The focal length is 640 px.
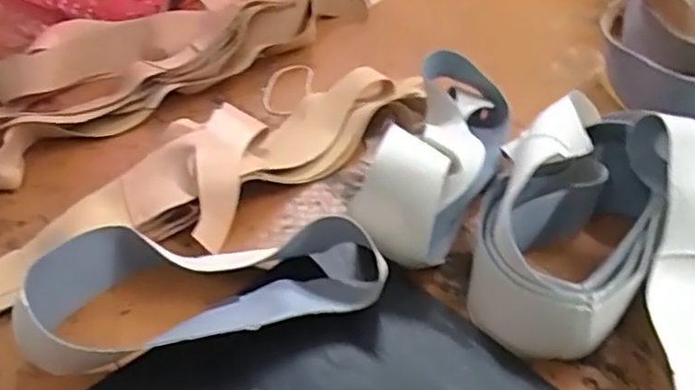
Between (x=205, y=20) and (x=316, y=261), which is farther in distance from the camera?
(x=205, y=20)

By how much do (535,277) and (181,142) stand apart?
0.303 metres

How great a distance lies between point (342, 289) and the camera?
44.9 centimetres

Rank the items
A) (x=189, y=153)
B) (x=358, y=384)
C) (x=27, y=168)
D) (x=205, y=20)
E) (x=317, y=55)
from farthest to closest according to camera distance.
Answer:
(x=317, y=55), (x=205, y=20), (x=27, y=168), (x=189, y=153), (x=358, y=384)

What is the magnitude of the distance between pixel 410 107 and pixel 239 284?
24.0 centimetres

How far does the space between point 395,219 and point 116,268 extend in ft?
0.696

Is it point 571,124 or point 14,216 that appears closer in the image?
point 571,124

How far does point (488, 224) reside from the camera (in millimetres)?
451

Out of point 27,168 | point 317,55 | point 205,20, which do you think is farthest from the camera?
point 317,55

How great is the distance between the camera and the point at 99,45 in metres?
0.697

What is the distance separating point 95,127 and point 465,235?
14.68 inches

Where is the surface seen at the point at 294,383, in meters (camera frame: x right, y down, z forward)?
(-0.033, 0.118, 0.401)

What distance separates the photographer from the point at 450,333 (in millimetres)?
428

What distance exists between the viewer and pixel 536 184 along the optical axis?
1.589 ft

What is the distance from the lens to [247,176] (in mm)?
535

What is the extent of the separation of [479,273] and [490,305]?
0.028 metres

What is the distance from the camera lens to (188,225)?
1.697 ft

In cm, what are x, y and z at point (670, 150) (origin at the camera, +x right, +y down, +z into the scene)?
(21.6, -3.0, 43.8)

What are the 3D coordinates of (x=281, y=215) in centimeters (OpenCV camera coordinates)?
(-5.6, 1.7, 54.2)

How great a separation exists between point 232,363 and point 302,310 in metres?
0.056

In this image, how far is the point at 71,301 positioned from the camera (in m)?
0.468

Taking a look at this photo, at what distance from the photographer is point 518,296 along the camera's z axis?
40.0 cm

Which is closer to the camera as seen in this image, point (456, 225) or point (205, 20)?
point (456, 225)
